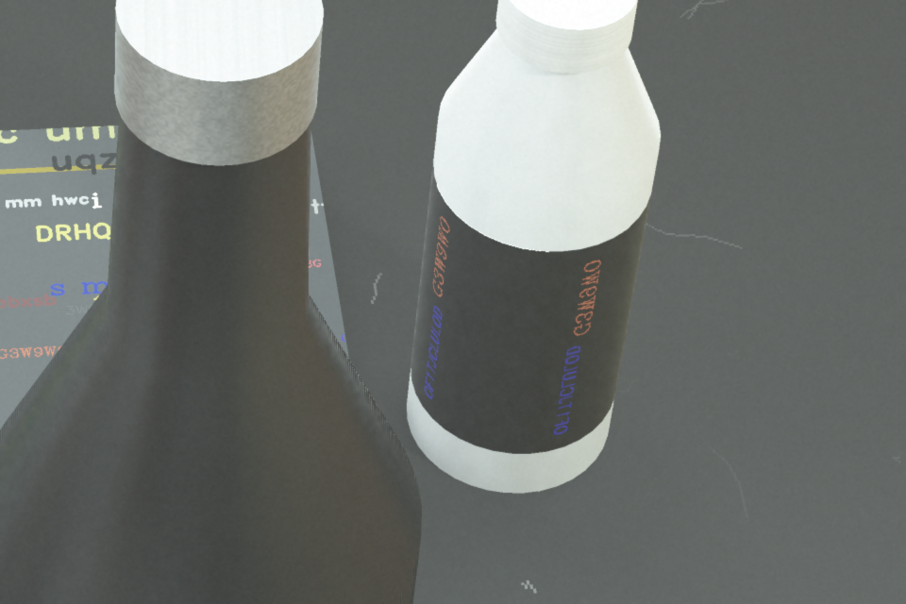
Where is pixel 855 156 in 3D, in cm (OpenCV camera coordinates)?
(10.8, -3.9, 91.1)

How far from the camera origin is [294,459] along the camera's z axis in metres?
0.538

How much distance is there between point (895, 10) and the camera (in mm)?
952

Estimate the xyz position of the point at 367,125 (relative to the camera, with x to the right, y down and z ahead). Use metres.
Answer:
(-0.023, -0.047, 0.904)

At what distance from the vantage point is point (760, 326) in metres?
0.867

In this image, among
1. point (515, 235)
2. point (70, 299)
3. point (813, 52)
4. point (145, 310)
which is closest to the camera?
point (145, 310)

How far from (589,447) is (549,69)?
0.126 metres

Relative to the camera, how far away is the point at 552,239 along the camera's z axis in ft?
2.483

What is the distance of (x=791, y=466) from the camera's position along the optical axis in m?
0.836

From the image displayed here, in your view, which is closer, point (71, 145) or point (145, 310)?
point (145, 310)

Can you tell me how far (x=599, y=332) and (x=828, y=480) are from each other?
82 mm

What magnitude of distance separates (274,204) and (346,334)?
35.0 cm

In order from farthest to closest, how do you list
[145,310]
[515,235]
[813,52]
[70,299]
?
[813,52], [70,299], [515,235], [145,310]

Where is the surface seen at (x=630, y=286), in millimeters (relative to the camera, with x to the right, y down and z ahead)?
(41, -4, 790)

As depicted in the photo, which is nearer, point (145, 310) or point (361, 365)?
point (145, 310)

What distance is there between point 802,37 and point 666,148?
6.2 cm

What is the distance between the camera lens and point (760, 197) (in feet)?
2.946

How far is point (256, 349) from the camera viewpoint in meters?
0.524

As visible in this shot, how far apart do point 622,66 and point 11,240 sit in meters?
0.184

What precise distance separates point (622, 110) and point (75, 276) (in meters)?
0.166

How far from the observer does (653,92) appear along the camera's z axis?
0.922 m

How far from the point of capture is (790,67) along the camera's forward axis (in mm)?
933
